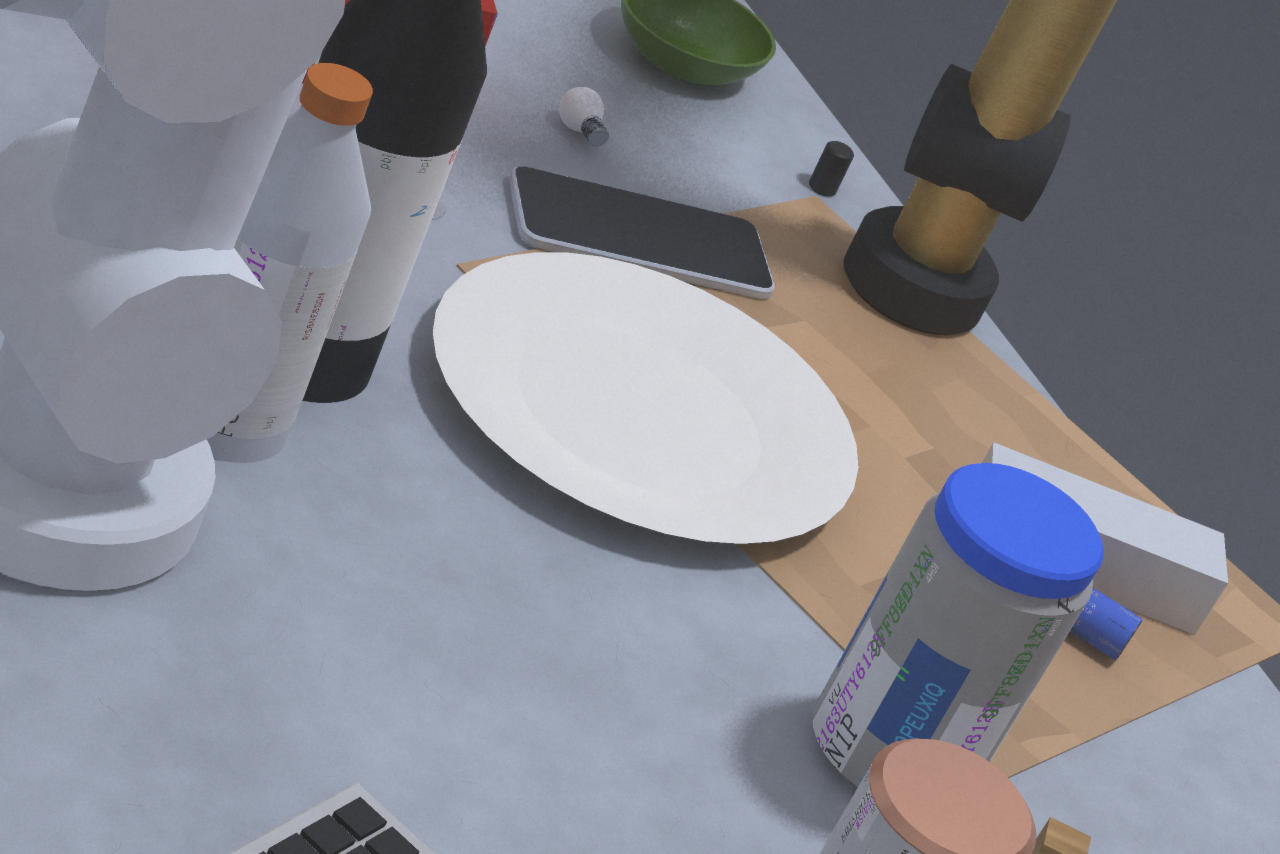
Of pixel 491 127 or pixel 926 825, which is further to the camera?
pixel 491 127

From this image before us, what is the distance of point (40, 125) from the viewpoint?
143.7 centimetres

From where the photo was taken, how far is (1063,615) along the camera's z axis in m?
1.18

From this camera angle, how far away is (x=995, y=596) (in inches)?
45.98

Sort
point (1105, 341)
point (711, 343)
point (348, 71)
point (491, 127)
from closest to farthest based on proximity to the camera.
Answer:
point (348, 71) → point (711, 343) → point (491, 127) → point (1105, 341)

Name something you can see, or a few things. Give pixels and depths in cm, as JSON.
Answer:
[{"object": "plate", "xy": [645, 397], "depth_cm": 143.2}, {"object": "phone", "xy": [640, 232], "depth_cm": 155.8}]

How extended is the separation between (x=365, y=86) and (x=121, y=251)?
160 mm

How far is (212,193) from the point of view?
1.08 m

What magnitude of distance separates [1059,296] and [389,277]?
1.96m

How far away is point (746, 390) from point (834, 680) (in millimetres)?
261

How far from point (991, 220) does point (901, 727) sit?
1.504 feet

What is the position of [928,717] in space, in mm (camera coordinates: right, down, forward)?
(130, 131, 1207)

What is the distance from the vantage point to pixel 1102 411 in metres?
2.98

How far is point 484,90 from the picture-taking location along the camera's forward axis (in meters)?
1.64

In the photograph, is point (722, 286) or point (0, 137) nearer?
point (0, 137)

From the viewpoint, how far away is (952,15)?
369.3 centimetres

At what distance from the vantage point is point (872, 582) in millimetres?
1381

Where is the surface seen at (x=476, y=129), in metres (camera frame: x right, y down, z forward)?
(-0.098, -0.178, 1.603)
